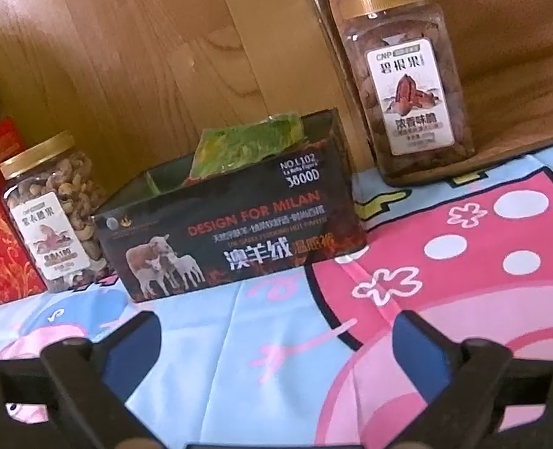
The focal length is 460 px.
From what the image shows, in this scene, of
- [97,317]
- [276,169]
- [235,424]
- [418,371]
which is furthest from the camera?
[97,317]

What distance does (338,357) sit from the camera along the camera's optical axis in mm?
237

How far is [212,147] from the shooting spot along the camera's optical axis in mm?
380

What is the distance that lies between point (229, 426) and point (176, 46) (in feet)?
1.366

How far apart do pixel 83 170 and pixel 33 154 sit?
0.204ft

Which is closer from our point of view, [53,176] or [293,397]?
[293,397]

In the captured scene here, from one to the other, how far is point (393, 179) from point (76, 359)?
0.362m

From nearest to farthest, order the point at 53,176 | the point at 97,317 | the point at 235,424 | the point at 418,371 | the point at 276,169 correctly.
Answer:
the point at 418,371 < the point at 235,424 < the point at 276,169 < the point at 97,317 < the point at 53,176

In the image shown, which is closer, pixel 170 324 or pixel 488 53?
pixel 170 324

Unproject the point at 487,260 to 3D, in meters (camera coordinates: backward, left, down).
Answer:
(-0.257, -0.128, 0.023)

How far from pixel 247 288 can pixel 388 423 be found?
0.564 feet

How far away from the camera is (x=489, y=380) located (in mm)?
75

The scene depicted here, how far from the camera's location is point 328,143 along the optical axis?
30.1 centimetres

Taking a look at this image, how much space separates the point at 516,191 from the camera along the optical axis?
12.12 inches

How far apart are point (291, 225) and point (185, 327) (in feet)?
0.345

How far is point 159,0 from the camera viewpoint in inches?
18.05

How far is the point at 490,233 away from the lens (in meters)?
0.279

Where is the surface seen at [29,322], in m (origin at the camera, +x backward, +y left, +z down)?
(-0.411, 0.252, 0.102)

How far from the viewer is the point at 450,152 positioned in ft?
1.274

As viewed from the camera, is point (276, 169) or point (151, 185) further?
point (151, 185)

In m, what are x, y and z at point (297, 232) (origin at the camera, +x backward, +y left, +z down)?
(-0.326, -0.015, 0.005)

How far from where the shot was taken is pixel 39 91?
1.685ft

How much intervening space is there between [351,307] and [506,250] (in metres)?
0.103
